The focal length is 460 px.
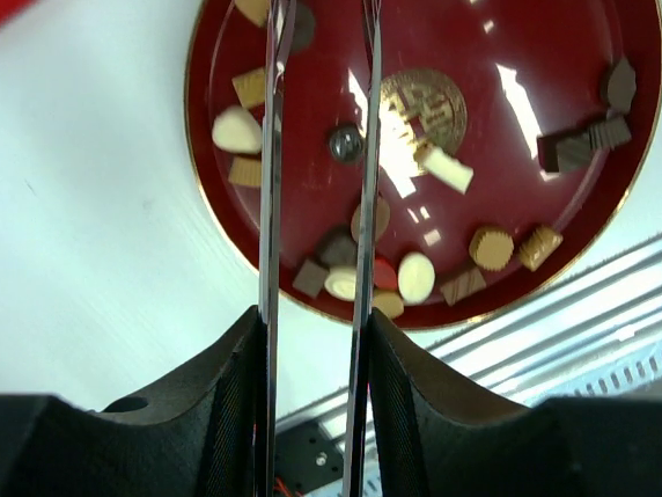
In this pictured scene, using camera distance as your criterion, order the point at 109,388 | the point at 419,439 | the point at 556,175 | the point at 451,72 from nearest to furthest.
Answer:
the point at 419,439 → the point at 451,72 → the point at 556,175 → the point at 109,388

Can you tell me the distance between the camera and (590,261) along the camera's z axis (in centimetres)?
35.8

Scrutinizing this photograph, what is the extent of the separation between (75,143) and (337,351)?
10.01 inches

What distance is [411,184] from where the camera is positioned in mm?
328

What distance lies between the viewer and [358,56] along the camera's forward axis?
298mm

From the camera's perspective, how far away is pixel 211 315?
1.208ft

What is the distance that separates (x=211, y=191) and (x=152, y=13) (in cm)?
11.7

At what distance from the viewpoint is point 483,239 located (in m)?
0.33

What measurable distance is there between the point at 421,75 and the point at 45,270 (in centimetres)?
31.7

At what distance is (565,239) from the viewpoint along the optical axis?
1.101ft

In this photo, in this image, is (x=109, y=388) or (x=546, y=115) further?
(x=109, y=388)

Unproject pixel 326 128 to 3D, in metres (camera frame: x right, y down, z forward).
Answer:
(-0.003, -0.082, 0.314)

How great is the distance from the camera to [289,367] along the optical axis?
388 millimetres

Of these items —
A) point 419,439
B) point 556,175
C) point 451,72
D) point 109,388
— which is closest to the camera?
point 419,439

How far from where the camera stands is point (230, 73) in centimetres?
29.9

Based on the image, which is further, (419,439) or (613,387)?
(613,387)

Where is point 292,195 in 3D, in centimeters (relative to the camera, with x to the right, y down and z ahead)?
(-2.8, -3.8, 33.0)

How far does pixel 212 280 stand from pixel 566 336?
29.7 cm

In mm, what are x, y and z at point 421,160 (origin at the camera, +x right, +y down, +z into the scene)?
(62, -59, 311)

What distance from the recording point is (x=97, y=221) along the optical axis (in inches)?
13.30

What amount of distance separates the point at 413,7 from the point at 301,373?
0.29 metres

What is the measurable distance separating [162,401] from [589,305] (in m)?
0.38
